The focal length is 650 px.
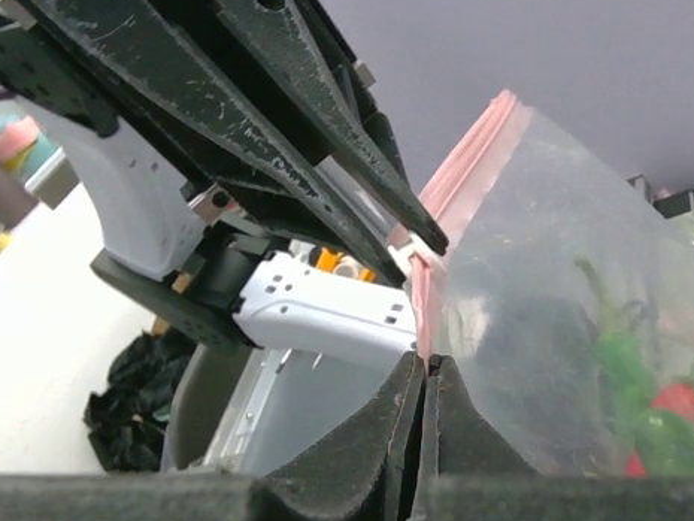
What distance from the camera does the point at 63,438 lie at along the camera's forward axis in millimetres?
2535

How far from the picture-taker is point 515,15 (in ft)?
1.827

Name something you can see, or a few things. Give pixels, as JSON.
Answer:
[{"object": "pink zipper strip", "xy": [467, 154]}, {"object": "food", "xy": [682, 424]}]

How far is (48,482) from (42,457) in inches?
107.44

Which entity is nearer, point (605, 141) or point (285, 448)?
point (605, 141)

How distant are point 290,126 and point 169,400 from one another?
7.888 feet

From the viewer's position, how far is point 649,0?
0.505 meters

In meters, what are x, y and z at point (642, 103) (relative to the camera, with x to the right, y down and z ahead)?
(0.273, -0.146, 0.569)

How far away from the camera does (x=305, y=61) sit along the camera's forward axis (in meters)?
0.179

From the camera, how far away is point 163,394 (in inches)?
98.32

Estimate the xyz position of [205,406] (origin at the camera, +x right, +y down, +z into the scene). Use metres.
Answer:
(-0.208, 0.221, 1.014)

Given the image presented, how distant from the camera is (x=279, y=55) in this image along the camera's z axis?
0.179m

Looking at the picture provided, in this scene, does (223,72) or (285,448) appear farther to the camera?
(285,448)

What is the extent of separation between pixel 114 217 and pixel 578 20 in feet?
1.315

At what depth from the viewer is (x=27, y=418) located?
2477 mm

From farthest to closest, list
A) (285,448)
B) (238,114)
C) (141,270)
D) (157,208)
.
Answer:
(285,448), (141,270), (157,208), (238,114)

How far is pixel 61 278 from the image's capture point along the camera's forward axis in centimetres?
278.5

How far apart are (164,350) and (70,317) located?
384 millimetres
